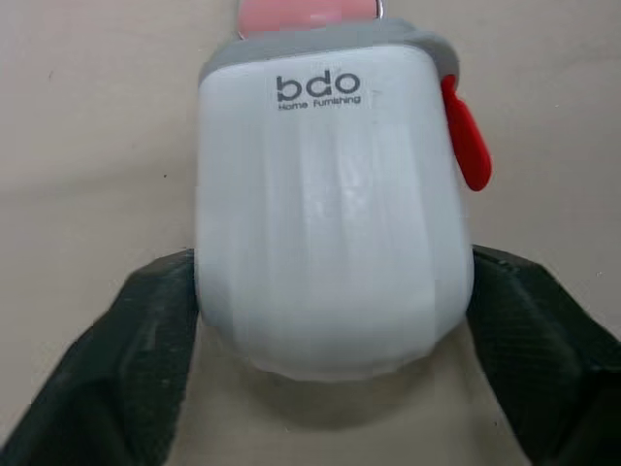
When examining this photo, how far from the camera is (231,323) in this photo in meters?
0.076

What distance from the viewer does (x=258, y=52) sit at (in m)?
0.090

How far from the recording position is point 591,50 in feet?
0.413

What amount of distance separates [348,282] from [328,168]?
2.3 centimetres

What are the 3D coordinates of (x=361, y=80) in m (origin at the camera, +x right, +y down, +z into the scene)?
(0.011, -0.034, 0.083)

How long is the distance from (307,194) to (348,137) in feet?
0.050

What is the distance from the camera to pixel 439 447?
0.273ft

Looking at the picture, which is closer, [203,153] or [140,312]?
[140,312]

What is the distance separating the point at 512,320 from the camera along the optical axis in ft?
0.237

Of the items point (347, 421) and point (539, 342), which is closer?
point (539, 342)

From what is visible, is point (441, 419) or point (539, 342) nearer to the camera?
point (539, 342)

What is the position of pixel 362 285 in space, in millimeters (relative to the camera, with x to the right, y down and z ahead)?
(10, 10, 71)

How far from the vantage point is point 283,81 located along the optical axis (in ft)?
0.279

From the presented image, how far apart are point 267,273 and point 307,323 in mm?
12

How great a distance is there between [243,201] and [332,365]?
3.7 centimetres

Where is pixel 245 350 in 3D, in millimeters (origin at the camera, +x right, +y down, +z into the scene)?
(-13, 24, 77)

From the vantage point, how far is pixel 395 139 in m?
0.079

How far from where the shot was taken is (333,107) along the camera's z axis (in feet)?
0.266

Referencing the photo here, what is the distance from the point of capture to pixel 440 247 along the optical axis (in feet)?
0.241
